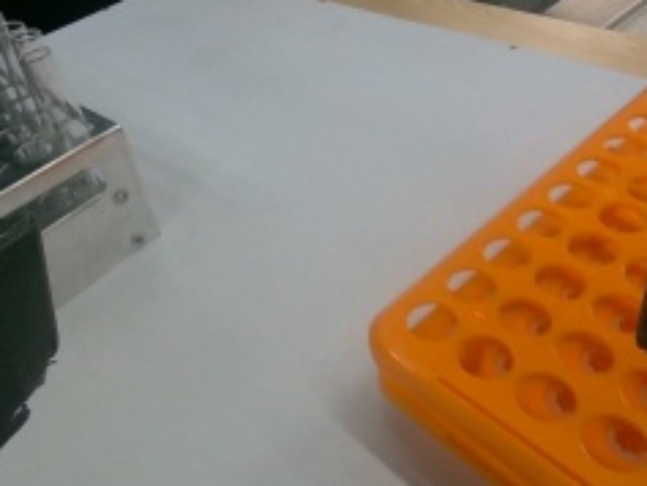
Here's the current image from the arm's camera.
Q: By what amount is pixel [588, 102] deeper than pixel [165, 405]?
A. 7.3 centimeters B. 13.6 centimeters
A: B.
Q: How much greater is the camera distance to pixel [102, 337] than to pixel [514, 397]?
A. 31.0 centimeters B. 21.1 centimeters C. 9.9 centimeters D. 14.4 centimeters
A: C.
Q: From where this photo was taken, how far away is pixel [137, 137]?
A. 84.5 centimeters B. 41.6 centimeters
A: B.
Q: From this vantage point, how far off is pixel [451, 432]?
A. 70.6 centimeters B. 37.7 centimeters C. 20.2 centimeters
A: C.
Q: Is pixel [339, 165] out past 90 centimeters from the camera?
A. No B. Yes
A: A.
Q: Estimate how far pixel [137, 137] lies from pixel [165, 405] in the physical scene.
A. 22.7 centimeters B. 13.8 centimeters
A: A.
